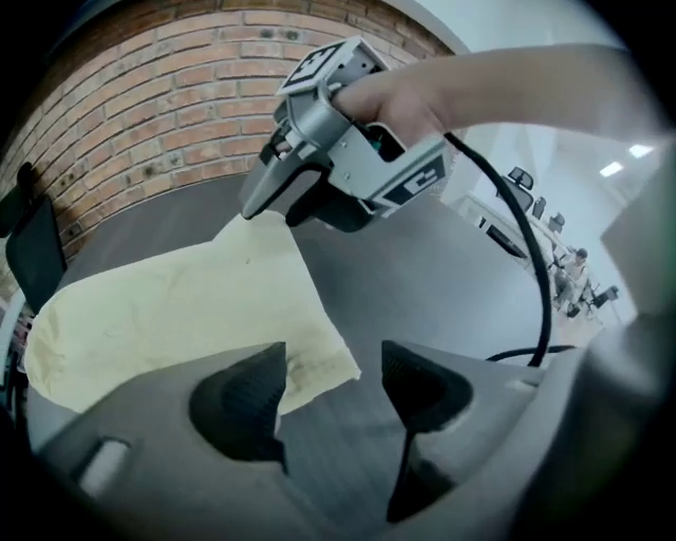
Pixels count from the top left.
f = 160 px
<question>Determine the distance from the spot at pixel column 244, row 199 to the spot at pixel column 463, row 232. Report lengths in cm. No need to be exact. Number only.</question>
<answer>44</answer>
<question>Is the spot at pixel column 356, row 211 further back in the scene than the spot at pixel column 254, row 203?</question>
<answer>Yes</answer>
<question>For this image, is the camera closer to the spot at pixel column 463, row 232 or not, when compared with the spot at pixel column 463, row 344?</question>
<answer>No</answer>
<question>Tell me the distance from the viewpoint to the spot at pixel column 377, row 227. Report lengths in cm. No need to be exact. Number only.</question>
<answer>28</answer>
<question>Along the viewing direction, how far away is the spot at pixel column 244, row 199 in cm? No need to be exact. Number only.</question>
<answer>13</answer>
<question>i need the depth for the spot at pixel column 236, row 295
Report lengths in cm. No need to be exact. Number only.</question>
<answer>15</answer>
